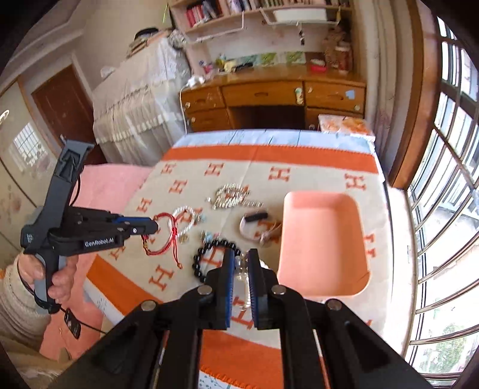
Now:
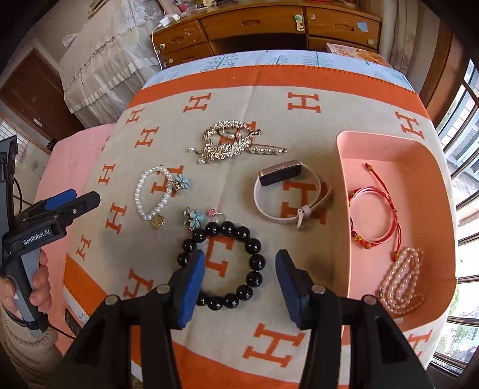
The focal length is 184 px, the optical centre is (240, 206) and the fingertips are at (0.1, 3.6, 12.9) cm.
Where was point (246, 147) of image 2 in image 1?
[240, 201]
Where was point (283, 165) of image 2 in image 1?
[257, 211]
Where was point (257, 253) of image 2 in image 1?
[238, 256]
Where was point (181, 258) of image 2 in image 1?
[195, 258]
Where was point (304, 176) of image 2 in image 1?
[270, 218]
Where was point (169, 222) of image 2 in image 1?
[190, 239]
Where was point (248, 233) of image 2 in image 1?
[234, 246]
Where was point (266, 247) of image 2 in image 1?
[243, 253]
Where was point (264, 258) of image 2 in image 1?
[242, 259]
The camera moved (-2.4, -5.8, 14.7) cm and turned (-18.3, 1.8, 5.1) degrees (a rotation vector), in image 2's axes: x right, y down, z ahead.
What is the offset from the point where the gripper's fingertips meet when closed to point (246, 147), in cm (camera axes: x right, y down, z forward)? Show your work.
Match in image 1: (240, 201)
Lens distortion: small
Corrected for the turn = (240, 201) rotated by (18.3, -1.8, -5.1) degrees = (231, 140)
Disparity in x = 231 − 246 = -15 px
Pixels from centre = 231 − 240 = -9 px
Depth = (focal length × move right − pixels from centre × move ahead) ÷ disparity = (184 × (-2.4) − (-9) × 14.7) ÷ (-15) = (-441.6 − (-132.3)) ÷ (-15) = -309.3 ÷ (-15) = 20.6 cm
Right of the camera ≈ 0.7 cm
Down from the camera ≈ -7.0 cm
Offset = (right, down, depth) − fingertips = (0.7, -7.0, 20.6) − (0.1, 3.6, 12.9) = (0.6, -10.6, 7.7) cm
Would the fingertips close on that exact spot? no
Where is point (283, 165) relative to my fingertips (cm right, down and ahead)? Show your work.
Match in image 1: (257, 211)
Lens distortion: small
Corrected for the turn = (257, 211) rotated by (18.3, -1.8, -5.1) degrees = (249, 149)
Disparity in x = 249 − 283 = -34 px
Pixels from centre = 249 − 240 = 9 px
Depth = (focal length × move right − pixels from centre × move ahead) ÷ disparity = (184 × (-2.4) − 9 × 14.7) ÷ (-34) = (-441.6 − 132.3) ÷ (-34) = -573.9 ÷ (-34) = 16.9 cm
Right of the camera ≈ 4.1 cm
Down from the camera ≈ -4.0 cm
Offset = (right, down, depth) − fingertips = (4.1, -4.0, 16.9) − (0.1, 3.6, 12.9) = (4.0, -7.6, 4.0) cm
Would the fingertips close on that exact spot? no
